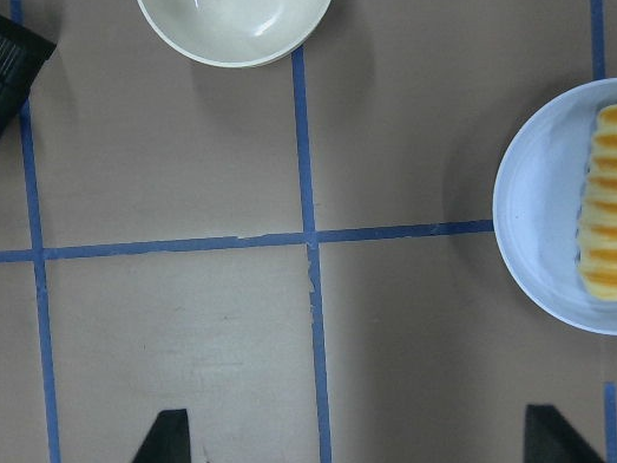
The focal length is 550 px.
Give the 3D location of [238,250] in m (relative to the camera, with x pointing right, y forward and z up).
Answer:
(-0.060, 0.469, -0.017)

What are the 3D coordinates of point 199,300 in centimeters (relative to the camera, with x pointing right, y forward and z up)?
(-9.4, 47.4, -6.0)

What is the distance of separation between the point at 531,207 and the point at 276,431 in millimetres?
287

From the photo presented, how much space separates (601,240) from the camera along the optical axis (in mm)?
412

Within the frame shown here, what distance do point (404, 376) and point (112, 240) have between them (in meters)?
0.28

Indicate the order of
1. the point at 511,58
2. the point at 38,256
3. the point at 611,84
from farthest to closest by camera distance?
the point at 38,256 → the point at 511,58 → the point at 611,84

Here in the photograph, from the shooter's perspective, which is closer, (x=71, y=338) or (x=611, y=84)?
(x=611, y=84)

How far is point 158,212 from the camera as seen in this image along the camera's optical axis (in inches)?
18.56

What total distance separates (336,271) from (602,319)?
21.6cm

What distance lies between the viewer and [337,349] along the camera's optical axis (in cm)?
46.9

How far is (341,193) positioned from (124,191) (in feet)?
0.61

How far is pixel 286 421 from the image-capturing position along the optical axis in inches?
18.75

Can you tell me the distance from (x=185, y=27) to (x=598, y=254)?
0.36 meters

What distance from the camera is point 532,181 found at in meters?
0.45

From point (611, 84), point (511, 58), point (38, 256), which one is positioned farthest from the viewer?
point (38, 256)

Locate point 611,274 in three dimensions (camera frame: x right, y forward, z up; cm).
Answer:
(22.9, 41.2, -3.2)

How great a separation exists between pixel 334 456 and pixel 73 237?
0.967ft

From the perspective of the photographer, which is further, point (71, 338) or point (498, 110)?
point (71, 338)

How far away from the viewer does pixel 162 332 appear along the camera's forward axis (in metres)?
0.48

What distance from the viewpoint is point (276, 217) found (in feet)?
1.53

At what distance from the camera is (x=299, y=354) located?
18.58 inches

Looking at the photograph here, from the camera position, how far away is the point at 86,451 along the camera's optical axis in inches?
19.27
